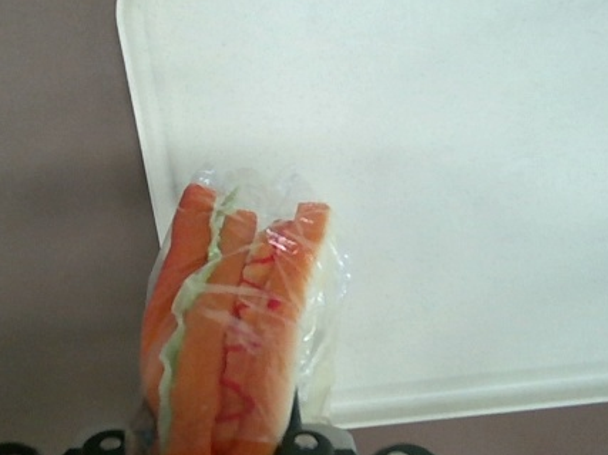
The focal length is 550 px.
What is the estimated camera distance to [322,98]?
27.8cm

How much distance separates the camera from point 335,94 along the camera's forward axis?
278 mm

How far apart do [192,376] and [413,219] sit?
199 mm

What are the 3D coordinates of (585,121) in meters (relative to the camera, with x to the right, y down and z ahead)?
(0.142, -0.054, 0.288)

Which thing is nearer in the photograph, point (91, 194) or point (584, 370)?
point (91, 194)

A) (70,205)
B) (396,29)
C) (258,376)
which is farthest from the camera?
(70,205)

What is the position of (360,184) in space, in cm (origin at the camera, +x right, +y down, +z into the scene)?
(2.9, -2.3, 29.1)

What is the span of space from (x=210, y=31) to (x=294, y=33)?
41mm

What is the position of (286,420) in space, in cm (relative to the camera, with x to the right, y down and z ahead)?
(-0.4, 4.3, 12.4)

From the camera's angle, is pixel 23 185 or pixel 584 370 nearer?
pixel 23 185

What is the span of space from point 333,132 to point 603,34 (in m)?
0.14

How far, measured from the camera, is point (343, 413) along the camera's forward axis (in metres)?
0.33

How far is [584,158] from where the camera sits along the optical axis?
11.52 inches

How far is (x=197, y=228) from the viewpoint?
0.560 ft

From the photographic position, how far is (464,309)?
313 mm

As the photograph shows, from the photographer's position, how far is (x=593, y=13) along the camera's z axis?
273 mm

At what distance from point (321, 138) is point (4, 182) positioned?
17.1 centimetres

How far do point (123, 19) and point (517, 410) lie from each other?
0.995 feet

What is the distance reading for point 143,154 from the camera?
0.28 m

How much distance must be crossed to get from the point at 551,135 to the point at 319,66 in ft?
0.41

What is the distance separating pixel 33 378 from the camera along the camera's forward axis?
320 millimetres

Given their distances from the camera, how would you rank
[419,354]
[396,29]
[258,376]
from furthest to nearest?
[419,354], [396,29], [258,376]

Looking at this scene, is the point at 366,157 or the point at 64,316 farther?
the point at 64,316
